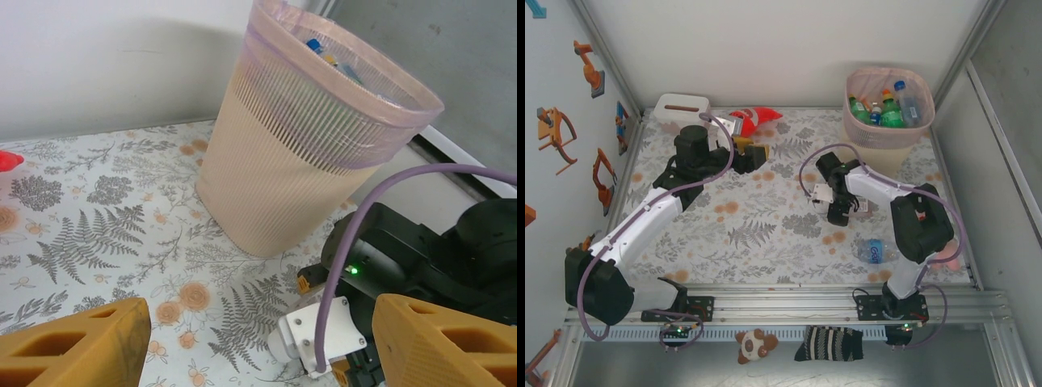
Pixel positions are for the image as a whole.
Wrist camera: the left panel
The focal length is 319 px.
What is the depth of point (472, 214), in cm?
25.4
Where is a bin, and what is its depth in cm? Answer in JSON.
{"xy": [291, 161], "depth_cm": 36.8}
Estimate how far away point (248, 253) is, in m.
0.500
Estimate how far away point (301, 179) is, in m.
0.382
